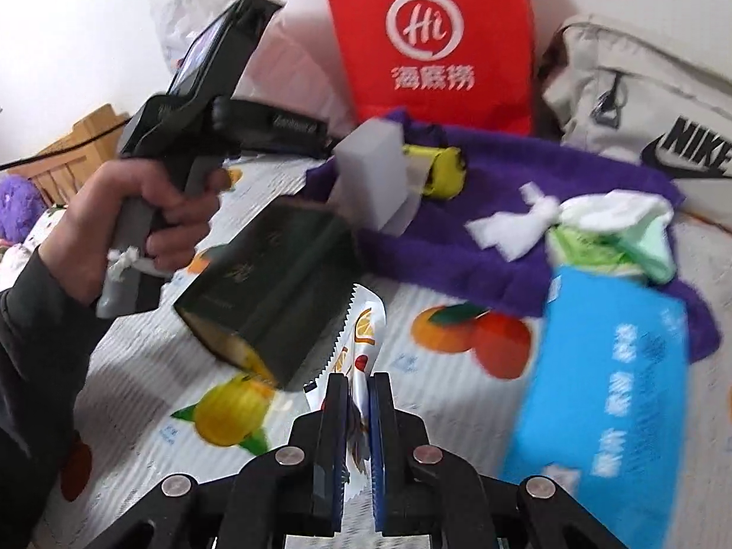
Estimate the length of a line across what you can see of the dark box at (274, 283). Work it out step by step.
Physical size ≈ 9.0 cm
Endpoints: (226, 246), (326, 324)
Apparent size = sqrt((326 - 226)^2 + (324 - 246)^2) = 127 px
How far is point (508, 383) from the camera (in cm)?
20.5
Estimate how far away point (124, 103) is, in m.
0.725
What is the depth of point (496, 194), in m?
0.329
